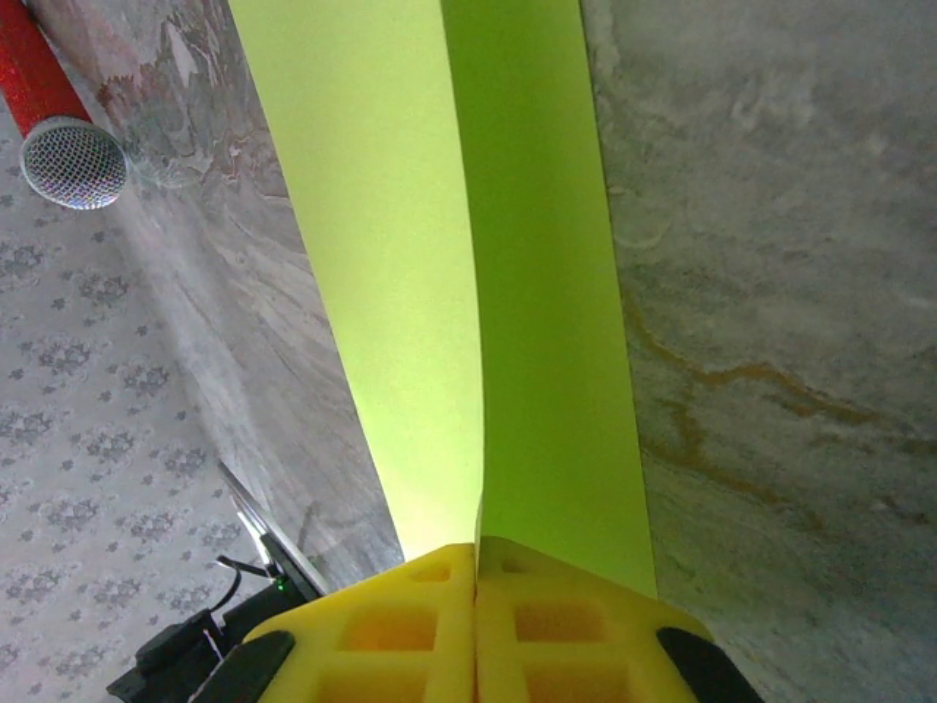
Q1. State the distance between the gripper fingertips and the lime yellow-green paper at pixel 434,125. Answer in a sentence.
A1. The gap from the gripper tips to the lime yellow-green paper at pixel 434,125 is around 7.1 centimeters.

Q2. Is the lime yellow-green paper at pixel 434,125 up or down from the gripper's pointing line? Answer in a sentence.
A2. In the tool frame, pointing straight at the lime yellow-green paper at pixel 434,125 requires the gripper to move up.

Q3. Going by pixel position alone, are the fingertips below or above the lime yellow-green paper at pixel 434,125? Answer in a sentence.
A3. The fingertips appear below the lime yellow-green paper at pixel 434,125 in the 2D image.

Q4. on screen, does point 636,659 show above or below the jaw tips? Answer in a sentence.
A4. Point 636,659 appears below the jaw tips in the image.

